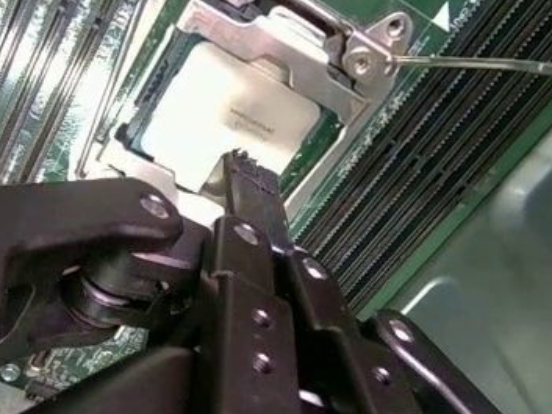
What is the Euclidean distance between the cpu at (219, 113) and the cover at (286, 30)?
0.030 m
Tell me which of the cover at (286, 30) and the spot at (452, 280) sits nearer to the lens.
The cover at (286, 30)
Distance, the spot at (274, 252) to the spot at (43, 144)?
0.095 m
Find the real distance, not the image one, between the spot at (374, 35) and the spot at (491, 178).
0.066 m
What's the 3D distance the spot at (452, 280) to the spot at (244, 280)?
0.134 m
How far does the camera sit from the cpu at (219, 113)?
0.181 m
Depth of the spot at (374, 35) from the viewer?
0.184 m
